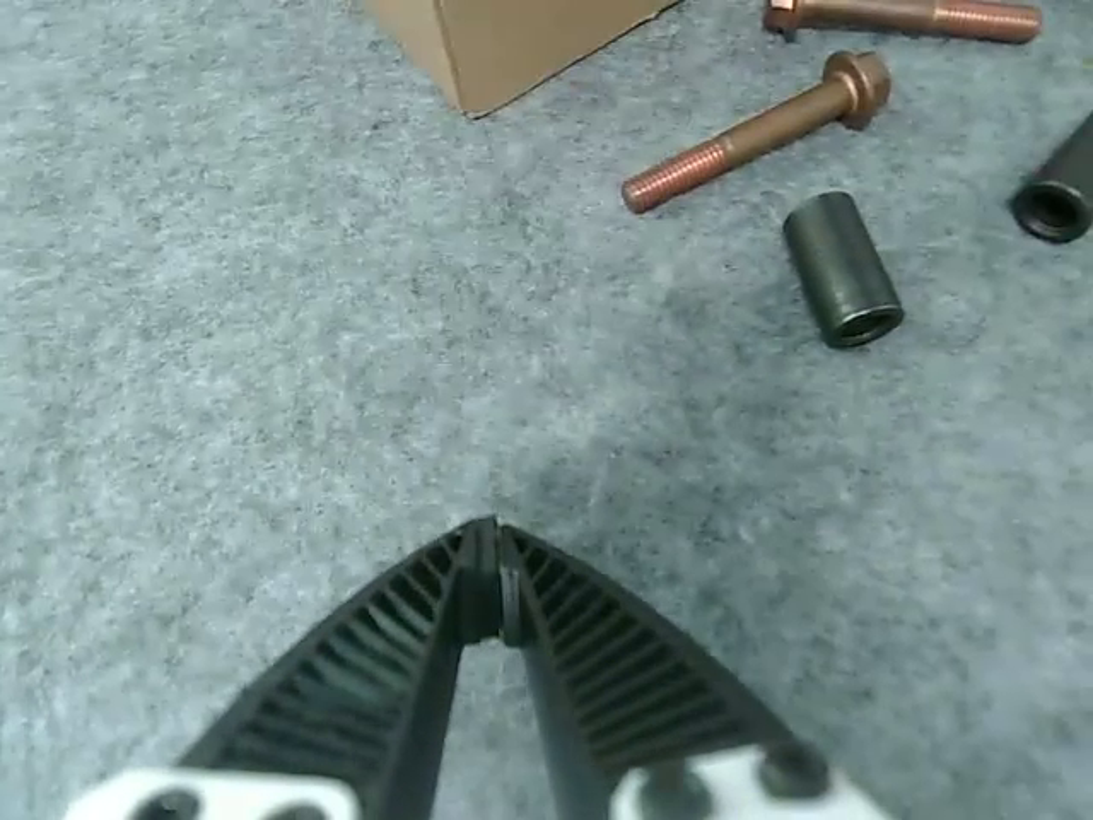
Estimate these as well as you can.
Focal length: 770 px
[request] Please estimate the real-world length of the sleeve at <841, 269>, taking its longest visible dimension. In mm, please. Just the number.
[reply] 38
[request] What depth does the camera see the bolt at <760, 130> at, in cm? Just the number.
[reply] 20.5
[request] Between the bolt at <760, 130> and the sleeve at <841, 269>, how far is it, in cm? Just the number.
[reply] 5.0
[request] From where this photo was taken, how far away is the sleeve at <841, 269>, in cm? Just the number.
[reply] 18.0
